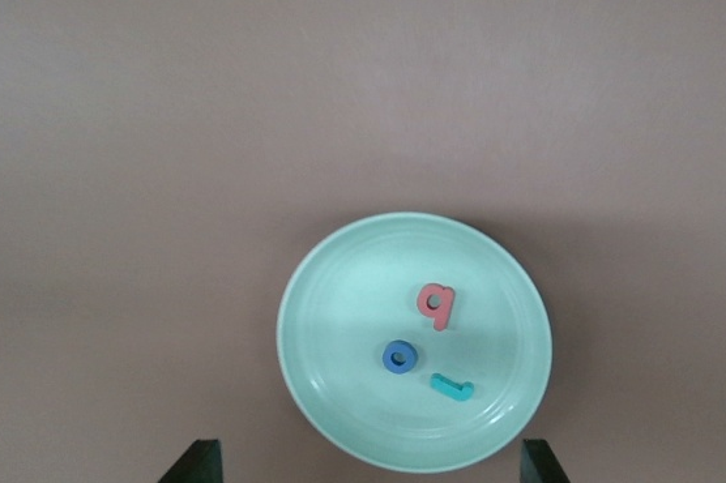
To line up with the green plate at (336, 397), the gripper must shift left.
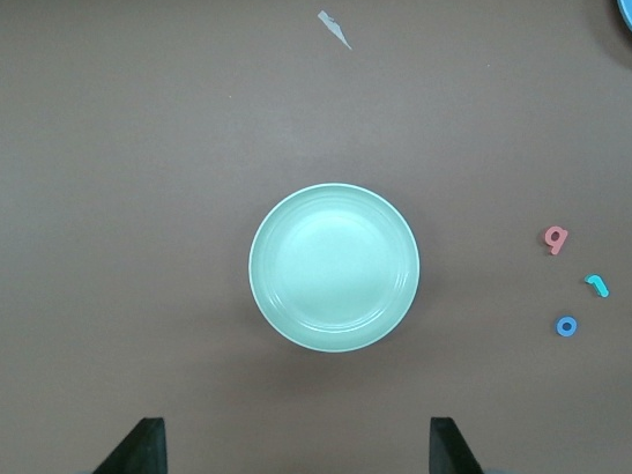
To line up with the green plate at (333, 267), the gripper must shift right.
